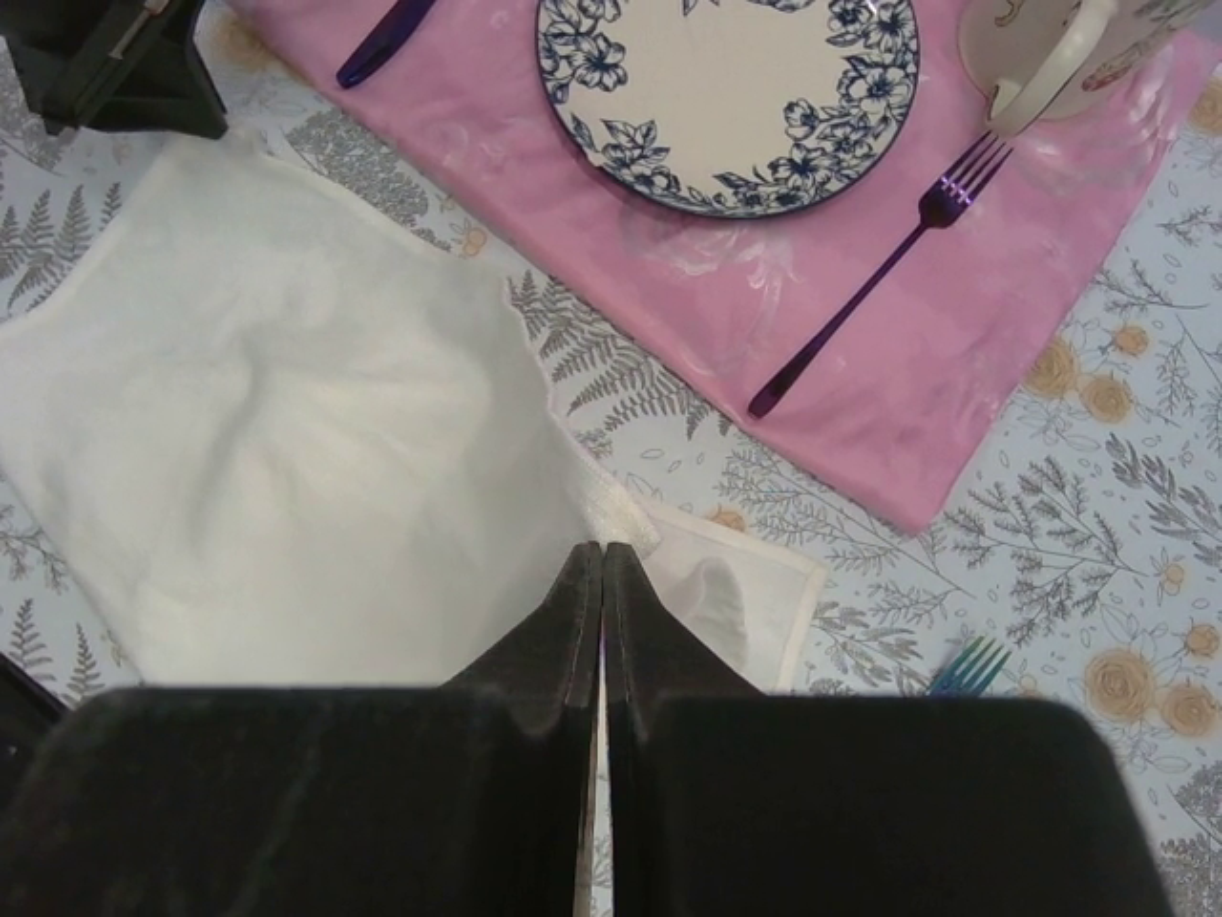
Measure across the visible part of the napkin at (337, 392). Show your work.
Physical size ≈ 26.8 cm
Edges: (67, 561), (503, 290)
Size in the image = √((503 − 67)² + (561 − 290)²) = 513 px
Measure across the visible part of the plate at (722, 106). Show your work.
Physical size ≈ 19.8 cm
Edges: (554, 108), (909, 108)
Size in the image = 909 − 554 = 355 px
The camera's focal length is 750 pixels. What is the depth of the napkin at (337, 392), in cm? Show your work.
Depth = focal length × physical size ÷ size in the image = 750 × 26.8 ÷ 513 = 39.2 cm
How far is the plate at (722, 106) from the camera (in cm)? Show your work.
Depth = focal length × physical size ÷ size in the image = 750 × 19.8 ÷ 355 = 41.8 cm
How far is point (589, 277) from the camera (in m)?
0.409
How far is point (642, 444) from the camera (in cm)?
40.9
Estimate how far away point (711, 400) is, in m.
0.411
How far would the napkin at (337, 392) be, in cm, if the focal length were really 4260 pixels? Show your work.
Depth = focal length × physical size ÷ size in the image = 4260 × 26.8 ÷ 513 = 222.5 cm
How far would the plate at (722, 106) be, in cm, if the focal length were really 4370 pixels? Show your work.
Depth = focal length × physical size ÷ size in the image = 4370 × 19.8 ÷ 355 = 243.7 cm
